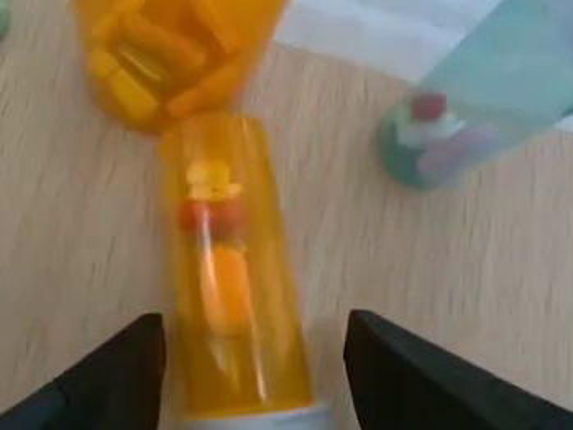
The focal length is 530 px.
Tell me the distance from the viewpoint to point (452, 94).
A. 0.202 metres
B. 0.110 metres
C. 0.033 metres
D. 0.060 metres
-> B. 0.110 metres
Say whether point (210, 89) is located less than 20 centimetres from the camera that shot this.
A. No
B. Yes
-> B. Yes
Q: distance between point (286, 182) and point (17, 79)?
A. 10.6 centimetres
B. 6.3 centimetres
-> B. 6.3 centimetres
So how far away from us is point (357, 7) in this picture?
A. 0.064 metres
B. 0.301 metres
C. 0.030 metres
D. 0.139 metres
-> D. 0.139 metres
